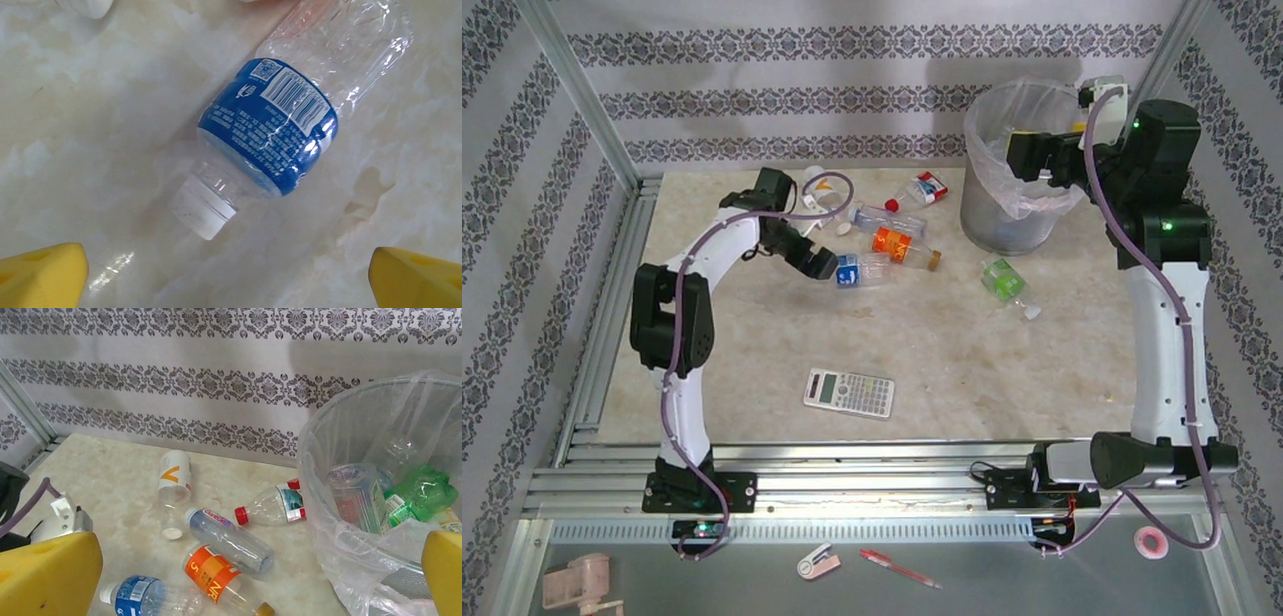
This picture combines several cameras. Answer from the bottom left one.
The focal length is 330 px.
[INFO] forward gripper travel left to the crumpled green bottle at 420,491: 10.4 in
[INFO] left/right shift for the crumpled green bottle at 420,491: right by 8.0 in
